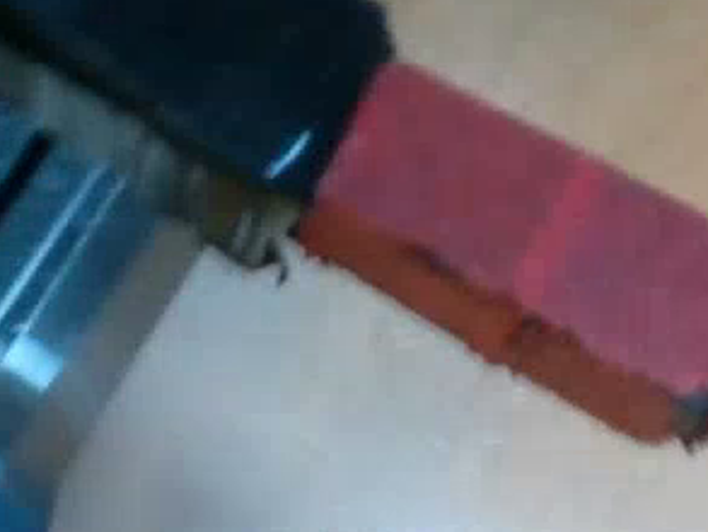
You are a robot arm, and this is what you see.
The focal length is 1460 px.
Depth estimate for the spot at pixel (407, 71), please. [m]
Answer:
0.152
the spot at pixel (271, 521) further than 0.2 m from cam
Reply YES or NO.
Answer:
YES
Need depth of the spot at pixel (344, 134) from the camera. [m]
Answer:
0.147
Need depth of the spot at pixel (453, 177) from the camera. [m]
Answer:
0.149
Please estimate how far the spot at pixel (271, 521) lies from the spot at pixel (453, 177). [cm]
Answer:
19.5
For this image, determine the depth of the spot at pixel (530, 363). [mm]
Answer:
151
